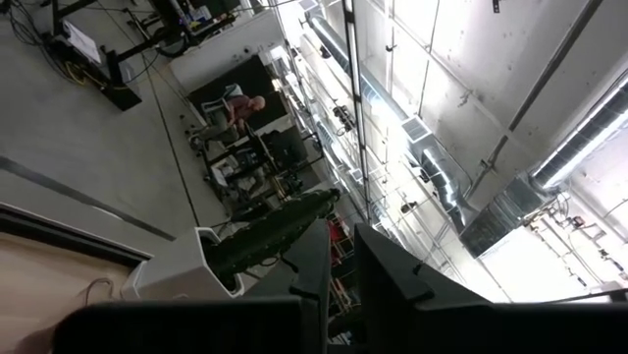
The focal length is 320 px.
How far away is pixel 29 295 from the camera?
33.1 centimetres

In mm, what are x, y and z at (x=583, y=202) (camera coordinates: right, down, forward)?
(2157, 178, 2545)

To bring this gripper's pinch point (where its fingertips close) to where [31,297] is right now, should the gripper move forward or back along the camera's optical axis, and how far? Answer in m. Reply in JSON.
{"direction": "forward", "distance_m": 0.222}

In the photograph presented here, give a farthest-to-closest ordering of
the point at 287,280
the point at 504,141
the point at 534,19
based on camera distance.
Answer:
1. the point at 504,141
2. the point at 534,19
3. the point at 287,280

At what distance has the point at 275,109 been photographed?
532.3 cm

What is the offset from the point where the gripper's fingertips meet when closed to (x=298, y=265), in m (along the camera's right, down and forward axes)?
(-0.014, 0.000, -0.037)

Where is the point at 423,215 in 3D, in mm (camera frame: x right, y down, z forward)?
(1730, 580, 5162)

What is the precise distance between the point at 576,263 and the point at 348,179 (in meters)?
3.363

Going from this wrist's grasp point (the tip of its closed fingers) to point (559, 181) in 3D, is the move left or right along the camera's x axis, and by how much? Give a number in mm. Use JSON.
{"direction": "right", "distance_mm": 1880}

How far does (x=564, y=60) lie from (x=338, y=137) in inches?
140.40

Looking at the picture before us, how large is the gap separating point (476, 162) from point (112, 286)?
3903 mm

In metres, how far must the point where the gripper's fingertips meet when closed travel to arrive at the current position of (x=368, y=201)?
5.459

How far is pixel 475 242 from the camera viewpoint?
3.808 m

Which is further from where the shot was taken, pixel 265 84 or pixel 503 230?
pixel 265 84

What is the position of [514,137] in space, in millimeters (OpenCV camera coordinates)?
(1852, -401, 2955)

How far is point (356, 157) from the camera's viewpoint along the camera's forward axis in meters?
5.507

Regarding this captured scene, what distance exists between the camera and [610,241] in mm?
2454

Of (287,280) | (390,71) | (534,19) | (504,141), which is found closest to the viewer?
(287,280)

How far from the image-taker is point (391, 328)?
2.76 inches

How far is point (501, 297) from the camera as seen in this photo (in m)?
4.006

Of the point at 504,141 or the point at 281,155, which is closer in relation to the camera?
the point at 504,141

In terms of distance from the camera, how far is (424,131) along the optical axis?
425.8 cm

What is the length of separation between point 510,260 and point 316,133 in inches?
133.61

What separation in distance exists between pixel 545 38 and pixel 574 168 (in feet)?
3.122

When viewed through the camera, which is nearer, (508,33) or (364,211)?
(508,33)

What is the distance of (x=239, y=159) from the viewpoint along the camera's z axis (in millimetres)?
4927

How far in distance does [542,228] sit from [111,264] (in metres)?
3.490
